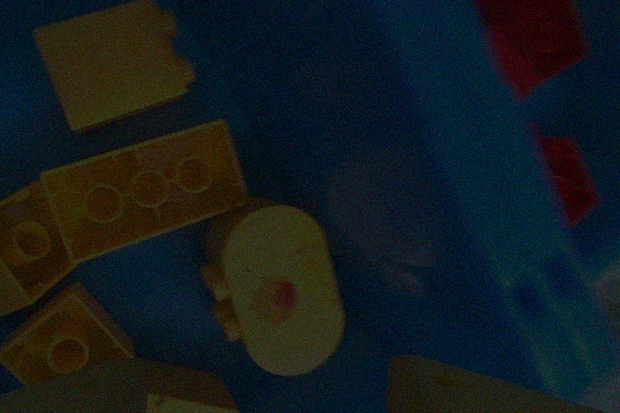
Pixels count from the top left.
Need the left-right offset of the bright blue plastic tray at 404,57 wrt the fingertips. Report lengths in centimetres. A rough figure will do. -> right: 3
